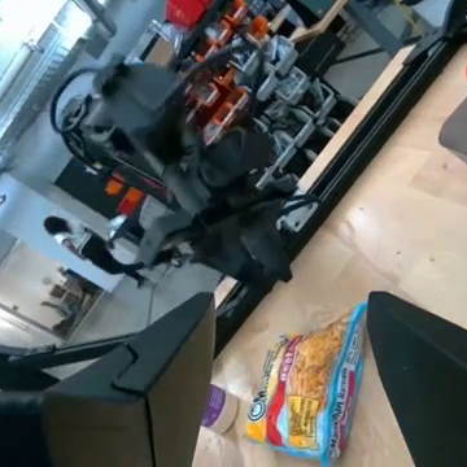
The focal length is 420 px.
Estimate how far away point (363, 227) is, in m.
0.493
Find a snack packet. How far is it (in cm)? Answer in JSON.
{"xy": [301, 410], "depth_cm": 33.6}
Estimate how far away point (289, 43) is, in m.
2.060
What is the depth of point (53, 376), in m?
0.596
